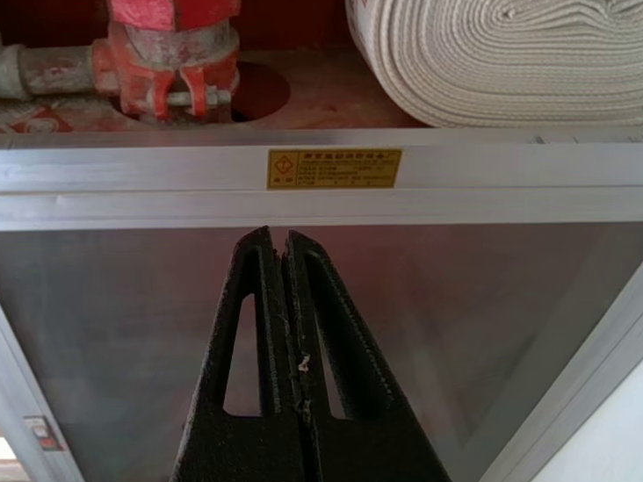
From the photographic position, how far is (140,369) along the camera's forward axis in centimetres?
55.8

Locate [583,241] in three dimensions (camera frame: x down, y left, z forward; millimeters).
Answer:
(2, -209, 500)

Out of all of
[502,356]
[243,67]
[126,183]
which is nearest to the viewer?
[126,183]

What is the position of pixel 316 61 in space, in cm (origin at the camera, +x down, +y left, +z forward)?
(-15.5, 0.6, 50.2)

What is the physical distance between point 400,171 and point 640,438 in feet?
1.447

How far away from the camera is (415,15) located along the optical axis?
0.383 metres

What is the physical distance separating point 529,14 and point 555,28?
0.073 ft

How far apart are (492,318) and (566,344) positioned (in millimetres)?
103

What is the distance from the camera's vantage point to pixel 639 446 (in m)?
0.648

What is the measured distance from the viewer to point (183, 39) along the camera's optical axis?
14.89 inches

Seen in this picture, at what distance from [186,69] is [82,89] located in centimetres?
9.5

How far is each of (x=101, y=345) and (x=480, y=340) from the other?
0.371 metres

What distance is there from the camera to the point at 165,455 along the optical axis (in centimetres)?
69.3

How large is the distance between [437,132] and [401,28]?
0.074 metres

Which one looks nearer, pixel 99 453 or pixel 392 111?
pixel 392 111

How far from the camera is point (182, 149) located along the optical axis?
0.384m

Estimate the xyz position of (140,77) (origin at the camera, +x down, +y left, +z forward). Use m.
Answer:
(-0.116, 0.128, 0.395)

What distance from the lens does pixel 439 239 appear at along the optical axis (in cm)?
47.5

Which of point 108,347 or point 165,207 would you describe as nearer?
point 165,207

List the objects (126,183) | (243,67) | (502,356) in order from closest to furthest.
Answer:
(126,183) → (243,67) → (502,356)

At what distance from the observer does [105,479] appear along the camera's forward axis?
0.727m

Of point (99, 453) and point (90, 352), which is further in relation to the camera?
point (99, 453)

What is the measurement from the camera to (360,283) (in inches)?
19.79
